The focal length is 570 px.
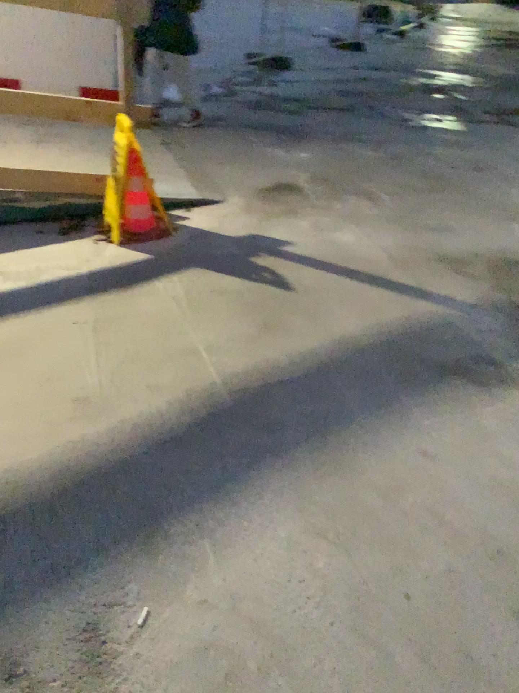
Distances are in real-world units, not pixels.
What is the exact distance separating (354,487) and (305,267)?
1506mm

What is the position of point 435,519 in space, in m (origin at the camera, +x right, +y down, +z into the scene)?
(0.52, 0.53, 1.67)

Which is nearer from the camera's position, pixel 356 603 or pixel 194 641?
pixel 194 641

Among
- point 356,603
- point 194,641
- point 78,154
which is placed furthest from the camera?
point 78,154

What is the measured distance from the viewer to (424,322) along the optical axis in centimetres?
262

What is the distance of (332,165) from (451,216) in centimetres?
122

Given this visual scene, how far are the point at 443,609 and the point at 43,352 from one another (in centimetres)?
173

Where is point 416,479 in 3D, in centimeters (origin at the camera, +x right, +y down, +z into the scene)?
(50, 44, 180)

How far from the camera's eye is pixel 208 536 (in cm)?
160

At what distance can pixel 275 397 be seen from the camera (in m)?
2.11

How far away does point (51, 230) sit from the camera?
331 centimetres

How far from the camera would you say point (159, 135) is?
497 centimetres

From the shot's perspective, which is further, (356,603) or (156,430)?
(156,430)

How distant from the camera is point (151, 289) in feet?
9.11

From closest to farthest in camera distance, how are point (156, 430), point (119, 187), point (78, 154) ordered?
point (156, 430)
point (119, 187)
point (78, 154)

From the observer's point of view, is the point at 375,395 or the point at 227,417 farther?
the point at 375,395

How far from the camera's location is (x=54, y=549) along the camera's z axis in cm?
156

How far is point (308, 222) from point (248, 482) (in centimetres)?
217

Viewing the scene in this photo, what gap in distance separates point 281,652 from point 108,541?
558 millimetres

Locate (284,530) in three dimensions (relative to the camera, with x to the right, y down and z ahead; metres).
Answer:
(0.07, 0.54, 1.62)

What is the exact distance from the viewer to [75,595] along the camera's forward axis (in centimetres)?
145

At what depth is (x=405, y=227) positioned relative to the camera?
3.58 m

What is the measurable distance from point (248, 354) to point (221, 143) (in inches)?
123
